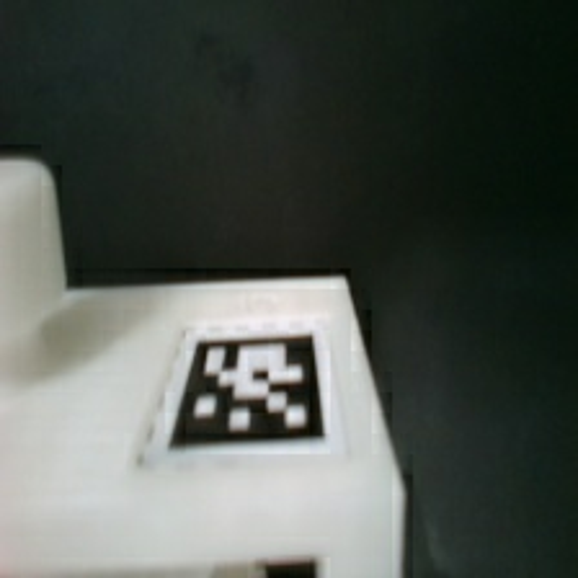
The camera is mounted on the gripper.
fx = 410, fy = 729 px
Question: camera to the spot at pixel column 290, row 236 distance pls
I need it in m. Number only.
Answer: 0.097

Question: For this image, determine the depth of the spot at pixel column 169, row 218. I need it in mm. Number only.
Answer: 95

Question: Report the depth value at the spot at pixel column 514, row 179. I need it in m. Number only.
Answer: 0.096

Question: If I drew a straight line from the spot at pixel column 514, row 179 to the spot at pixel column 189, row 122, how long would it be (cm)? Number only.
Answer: 7.6

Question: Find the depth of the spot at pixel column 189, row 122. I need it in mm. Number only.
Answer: 92

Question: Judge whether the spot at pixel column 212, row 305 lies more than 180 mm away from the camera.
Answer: no

